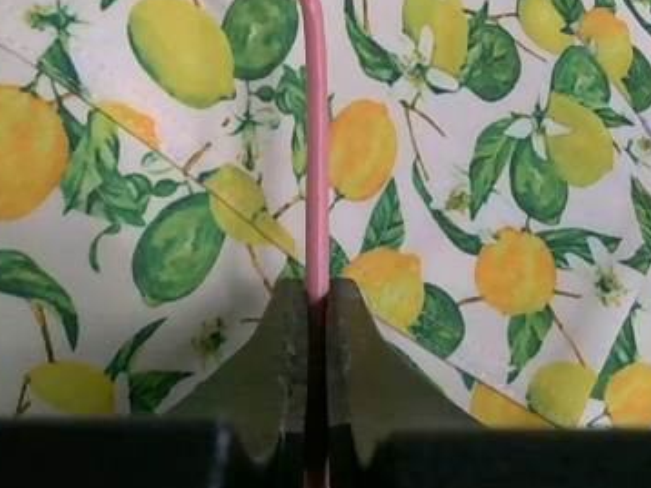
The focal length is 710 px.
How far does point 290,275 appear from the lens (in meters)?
0.131

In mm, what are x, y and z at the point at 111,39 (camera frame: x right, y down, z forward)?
(-36, -35, 118)

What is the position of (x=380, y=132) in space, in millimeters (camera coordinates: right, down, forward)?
(12, -24, 146)

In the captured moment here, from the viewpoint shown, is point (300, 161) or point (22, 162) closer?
point (22, 162)

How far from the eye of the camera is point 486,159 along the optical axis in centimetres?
15.8

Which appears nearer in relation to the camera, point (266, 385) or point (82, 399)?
point (266, 385)

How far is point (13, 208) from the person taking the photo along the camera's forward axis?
10.9 cm

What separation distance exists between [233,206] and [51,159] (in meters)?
0.031

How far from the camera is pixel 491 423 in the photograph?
163 mm

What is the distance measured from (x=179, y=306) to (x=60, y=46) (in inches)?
1.84

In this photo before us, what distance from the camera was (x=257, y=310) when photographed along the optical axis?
0.126 m

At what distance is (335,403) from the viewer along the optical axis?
0.085 m

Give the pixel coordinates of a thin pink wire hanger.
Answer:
[315,137]

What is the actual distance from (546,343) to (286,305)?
7.7 centimetres

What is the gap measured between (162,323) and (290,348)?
25mm

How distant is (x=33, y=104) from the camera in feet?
0.361

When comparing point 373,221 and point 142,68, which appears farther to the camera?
point 373,221

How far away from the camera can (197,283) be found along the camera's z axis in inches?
4.72
